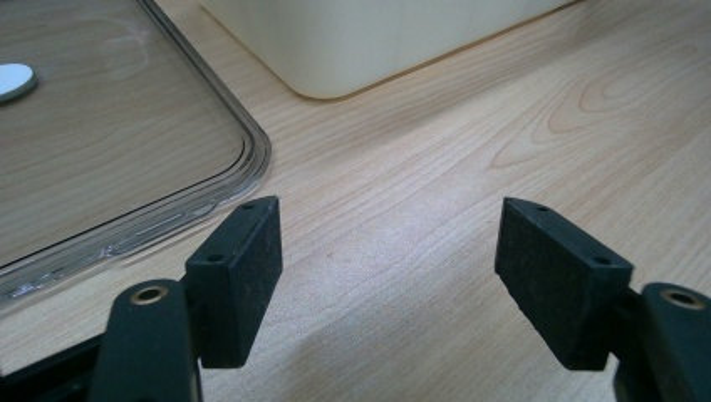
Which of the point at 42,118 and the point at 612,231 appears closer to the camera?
the point at 612,231

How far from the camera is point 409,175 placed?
0.547 ft

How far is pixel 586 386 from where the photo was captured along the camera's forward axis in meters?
0.110

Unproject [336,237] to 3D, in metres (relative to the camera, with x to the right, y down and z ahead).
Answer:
(-0.008, 0.014, 0.145)

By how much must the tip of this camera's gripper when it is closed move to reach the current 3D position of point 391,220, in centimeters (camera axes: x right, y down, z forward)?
(0.5, 0.0, 3.7)

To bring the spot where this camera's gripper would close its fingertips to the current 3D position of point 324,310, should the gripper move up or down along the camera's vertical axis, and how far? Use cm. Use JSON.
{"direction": "down", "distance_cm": 3.0}

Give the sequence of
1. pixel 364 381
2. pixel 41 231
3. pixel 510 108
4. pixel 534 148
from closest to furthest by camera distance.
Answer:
pixel 364 381 < pixel 41 231 < pixel 534 148 < pixel 510 108

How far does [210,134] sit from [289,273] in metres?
0.091

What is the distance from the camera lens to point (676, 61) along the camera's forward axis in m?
0.233

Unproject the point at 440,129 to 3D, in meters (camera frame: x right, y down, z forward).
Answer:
(0.043, -0.037, 0.188)

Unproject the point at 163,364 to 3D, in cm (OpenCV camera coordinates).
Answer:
(-2.7, 2.3, 5.0)

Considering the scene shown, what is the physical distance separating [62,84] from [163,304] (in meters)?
0.217

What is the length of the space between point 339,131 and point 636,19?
0.258 metres

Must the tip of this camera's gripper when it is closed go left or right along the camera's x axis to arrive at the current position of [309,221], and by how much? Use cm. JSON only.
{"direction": "left", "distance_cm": 2.9}

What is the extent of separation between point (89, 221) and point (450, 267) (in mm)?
145

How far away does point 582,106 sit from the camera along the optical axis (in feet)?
0.663

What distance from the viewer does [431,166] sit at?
0.560 feet

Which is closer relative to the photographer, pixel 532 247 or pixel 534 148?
pixel 532 247

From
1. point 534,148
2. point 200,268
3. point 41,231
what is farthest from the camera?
point 534,148

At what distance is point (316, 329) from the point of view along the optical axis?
121mm

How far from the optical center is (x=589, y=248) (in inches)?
2.77

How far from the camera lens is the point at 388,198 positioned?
6.22 inches

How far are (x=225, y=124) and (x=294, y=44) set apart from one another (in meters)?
0.053

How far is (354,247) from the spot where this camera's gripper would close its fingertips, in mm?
32

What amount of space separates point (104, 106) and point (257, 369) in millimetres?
170

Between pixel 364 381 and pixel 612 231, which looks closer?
pixel 364 381

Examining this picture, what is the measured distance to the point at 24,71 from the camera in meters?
0.209
